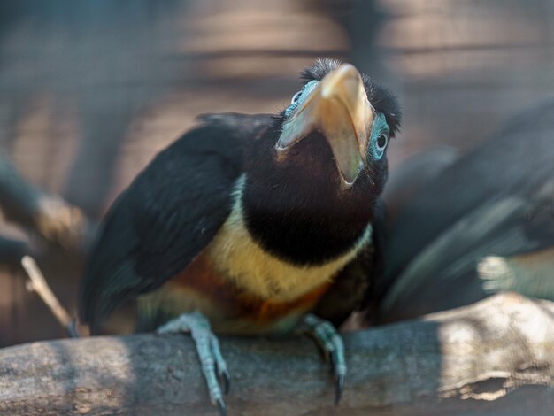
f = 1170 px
camera to the bird seen at 255,223 distance pls
A: 11.8 in
B: 20.8 in
B
Point 287,207 or point 393,258, farther from camera?
A: point 393,258
B: point 287,207
A
How far does the camera sit from point 84,207?
A: 28.5 in
B: 9.1 in
C: 16.1 in
D: 5.1 in
A
What's the depth to point 66,113?
A: 26.0 in
B: 13.8 in
A
How far is the bird seen at 255,223 located from point 84,207?
A: 53.9 in
B: 16.2 in
C: 8.9 in
D: 29.5 in
C
